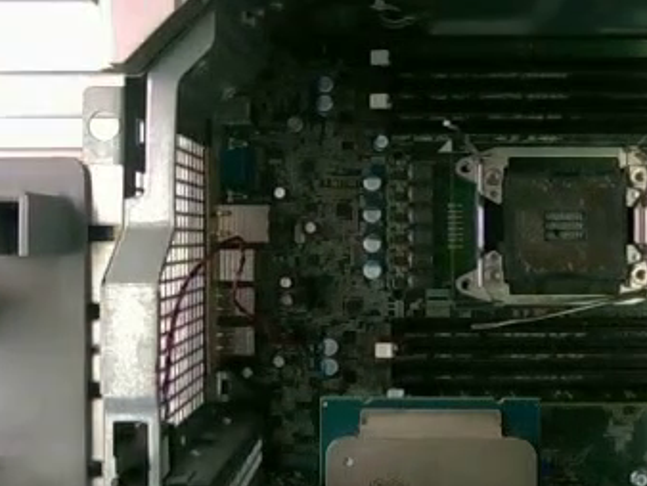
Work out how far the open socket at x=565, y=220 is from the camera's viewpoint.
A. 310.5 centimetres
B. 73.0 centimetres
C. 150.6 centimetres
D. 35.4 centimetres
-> D
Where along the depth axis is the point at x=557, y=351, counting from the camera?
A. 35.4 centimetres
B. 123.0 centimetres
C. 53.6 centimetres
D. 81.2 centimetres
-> A
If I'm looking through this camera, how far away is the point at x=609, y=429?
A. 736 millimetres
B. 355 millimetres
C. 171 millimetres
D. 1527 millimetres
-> B
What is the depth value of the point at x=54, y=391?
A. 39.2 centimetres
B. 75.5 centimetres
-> A
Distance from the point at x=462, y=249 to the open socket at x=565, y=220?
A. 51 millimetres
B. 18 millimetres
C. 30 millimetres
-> A
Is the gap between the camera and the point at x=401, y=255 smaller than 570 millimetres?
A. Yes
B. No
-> A
